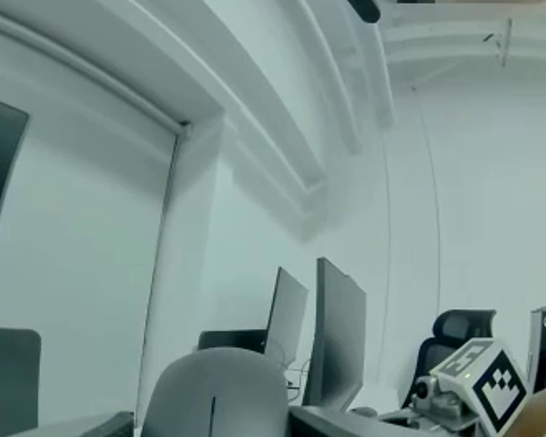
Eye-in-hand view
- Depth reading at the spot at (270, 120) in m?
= 1.29
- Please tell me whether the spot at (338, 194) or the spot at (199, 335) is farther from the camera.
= spot at (338, 194)
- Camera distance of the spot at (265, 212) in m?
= 1.23
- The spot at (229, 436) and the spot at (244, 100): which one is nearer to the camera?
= spot at (229, 436)
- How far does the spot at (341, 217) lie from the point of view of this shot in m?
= 1.75
